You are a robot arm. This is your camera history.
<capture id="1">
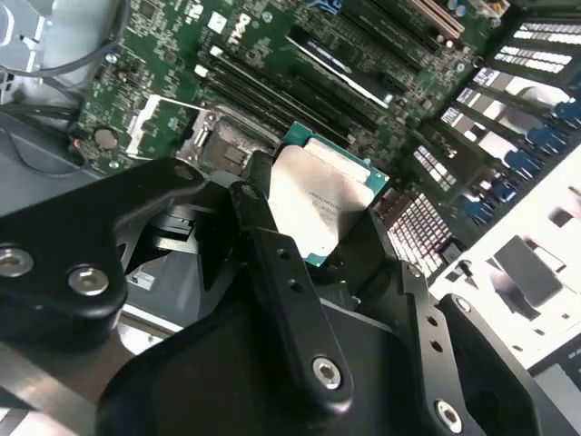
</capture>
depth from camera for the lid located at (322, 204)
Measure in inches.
5.7

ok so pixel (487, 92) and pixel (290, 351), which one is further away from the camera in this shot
pixel (487, 92)

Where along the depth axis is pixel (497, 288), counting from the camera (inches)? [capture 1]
18.2

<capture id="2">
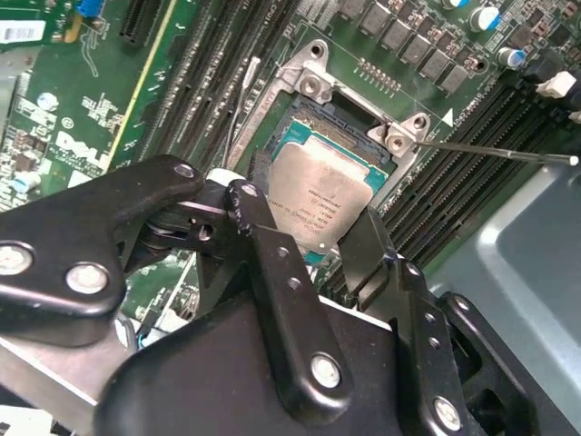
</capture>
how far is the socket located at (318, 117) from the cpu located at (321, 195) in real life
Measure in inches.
1.6

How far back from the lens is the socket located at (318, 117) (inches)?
6.4

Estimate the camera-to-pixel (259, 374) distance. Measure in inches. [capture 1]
2.6

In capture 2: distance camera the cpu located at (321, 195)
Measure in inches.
5.6

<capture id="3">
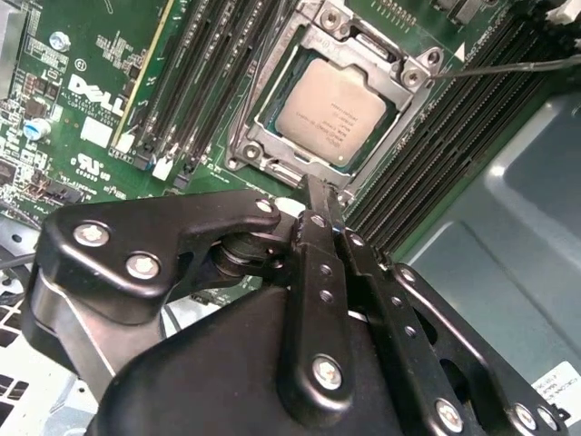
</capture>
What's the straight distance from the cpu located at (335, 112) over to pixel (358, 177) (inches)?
1.6

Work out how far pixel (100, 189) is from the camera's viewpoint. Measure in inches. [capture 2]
3.1

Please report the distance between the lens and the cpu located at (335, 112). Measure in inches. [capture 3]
6.8

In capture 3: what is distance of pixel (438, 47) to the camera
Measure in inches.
6.6

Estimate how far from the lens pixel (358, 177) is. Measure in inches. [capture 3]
7.7

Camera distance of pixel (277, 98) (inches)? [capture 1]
12.9

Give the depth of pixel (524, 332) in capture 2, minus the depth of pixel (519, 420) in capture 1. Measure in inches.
2.4

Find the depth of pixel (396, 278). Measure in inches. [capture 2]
4.5

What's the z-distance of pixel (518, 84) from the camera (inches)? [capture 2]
5.6

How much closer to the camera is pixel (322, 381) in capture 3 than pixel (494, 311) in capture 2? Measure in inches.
3.9

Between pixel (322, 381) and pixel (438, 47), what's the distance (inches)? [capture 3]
6.4

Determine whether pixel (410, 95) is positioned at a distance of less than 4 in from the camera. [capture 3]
no

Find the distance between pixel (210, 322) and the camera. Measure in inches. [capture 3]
2.8

